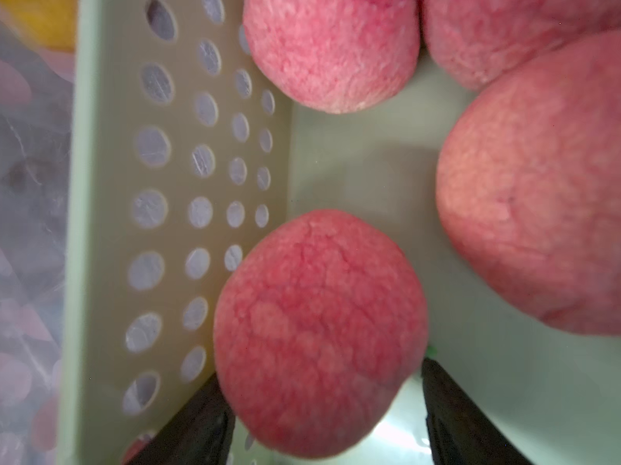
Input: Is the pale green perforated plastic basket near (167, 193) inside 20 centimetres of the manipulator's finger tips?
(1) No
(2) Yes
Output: (2) Yes
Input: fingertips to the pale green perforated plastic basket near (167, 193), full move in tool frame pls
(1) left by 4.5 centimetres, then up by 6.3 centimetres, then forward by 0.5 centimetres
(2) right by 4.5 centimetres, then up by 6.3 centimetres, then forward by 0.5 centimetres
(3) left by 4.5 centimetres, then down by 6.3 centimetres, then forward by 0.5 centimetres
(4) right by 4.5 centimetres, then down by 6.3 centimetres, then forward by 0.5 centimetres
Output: (1) left by 4.5 centimetres, then up by 6.3 centimetres, then forward by 0.5 centimetres
